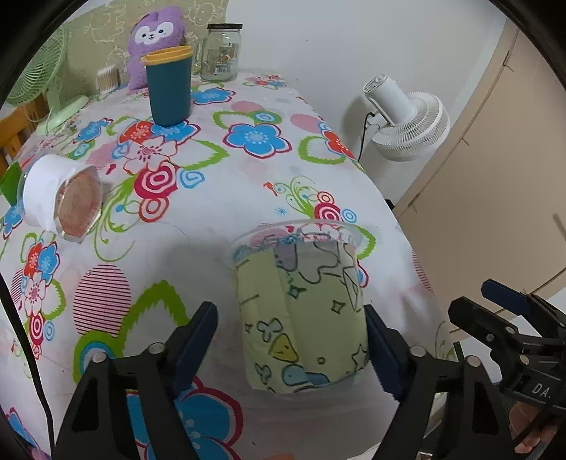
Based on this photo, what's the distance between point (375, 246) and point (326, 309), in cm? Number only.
13

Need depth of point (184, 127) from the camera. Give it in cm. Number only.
23

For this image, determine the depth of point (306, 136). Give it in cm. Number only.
26

